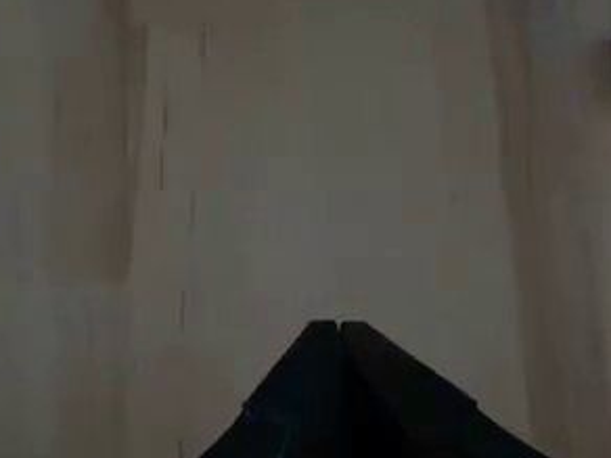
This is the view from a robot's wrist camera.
Say the depth of the point at 310,212. I need it in mm. No need to be exact. Reply in plain English. 190 mm, roughly.
How far is the point at 323,344 from where the picture was taken (mm)? No need to be exact. Reply in plain English. The depth is 94 mm.
What distance separates the point at 262,30 from the point at 310,212 (mm)? No need to be exact. Reply in plain English. Close to 57 mm.
Need depth of the point at 517,304 from the camera. I need it in mm. No need to be exact. Reply in plain English. Looks like 199 mm.
i need the depth for the point at 262,30
I need it in mm. No need to be exact. Reply in plain English. 201 mm from the camera.
